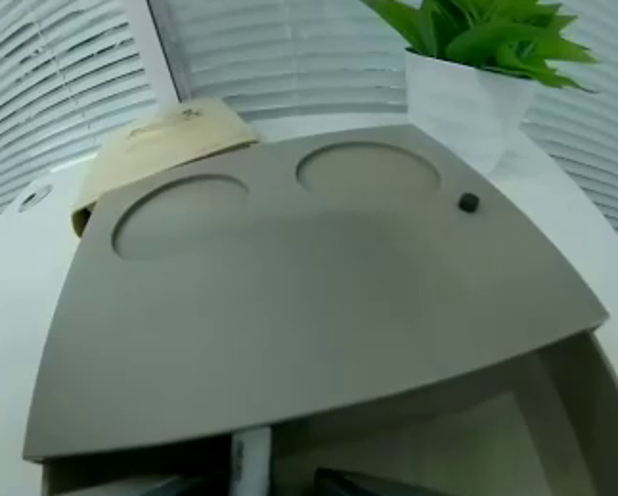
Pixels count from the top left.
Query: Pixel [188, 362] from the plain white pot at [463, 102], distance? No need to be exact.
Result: 24 cm
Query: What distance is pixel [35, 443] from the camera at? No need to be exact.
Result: 6 cm
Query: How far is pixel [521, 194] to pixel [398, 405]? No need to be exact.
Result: 23 cm
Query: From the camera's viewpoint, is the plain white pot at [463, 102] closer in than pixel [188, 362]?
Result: No
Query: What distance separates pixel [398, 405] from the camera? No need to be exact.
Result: 11 cm
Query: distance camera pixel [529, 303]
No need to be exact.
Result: 10 cm
